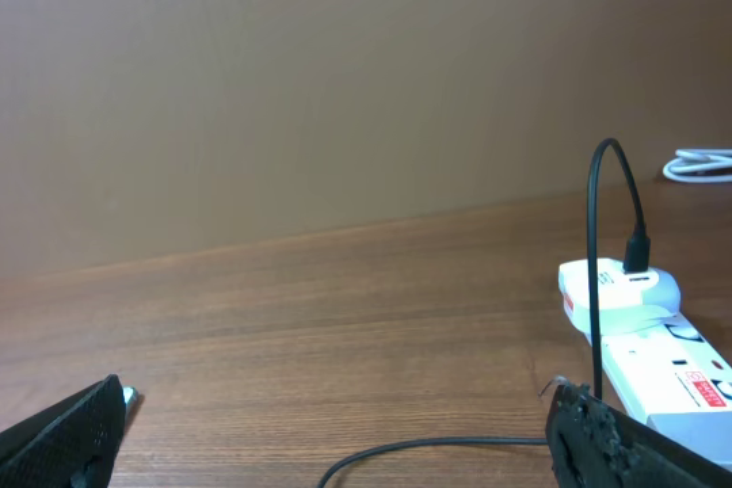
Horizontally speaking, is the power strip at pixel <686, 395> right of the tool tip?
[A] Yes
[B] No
A

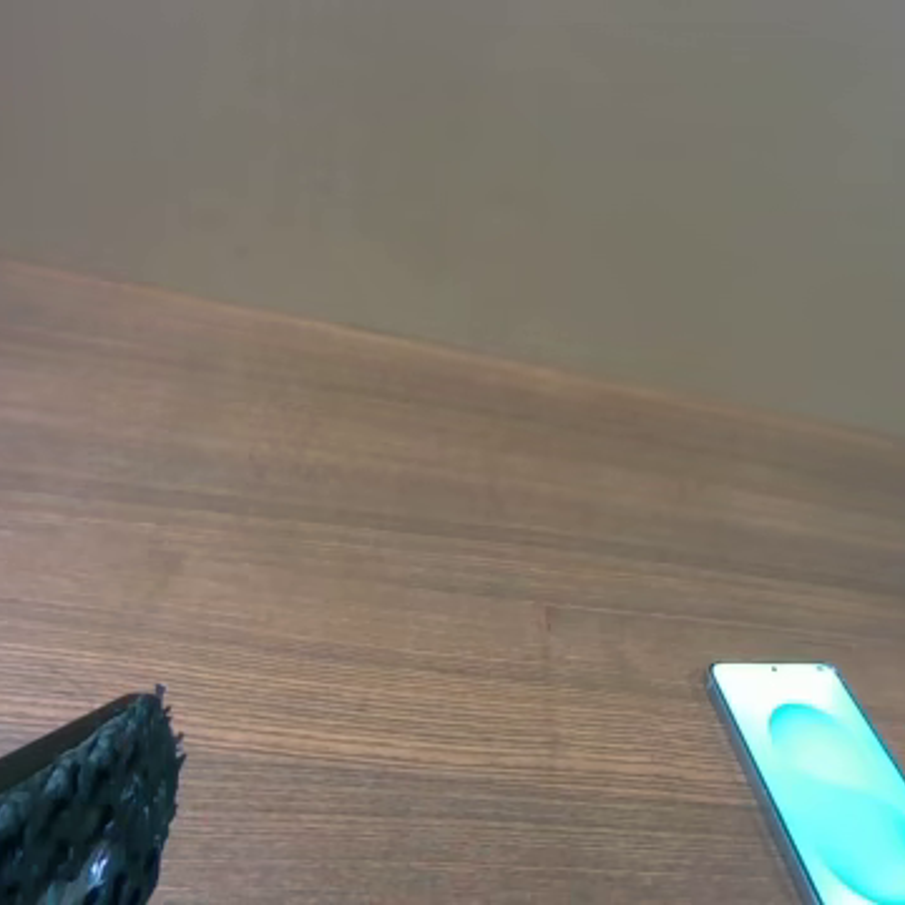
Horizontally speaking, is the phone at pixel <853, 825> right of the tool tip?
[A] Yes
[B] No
A

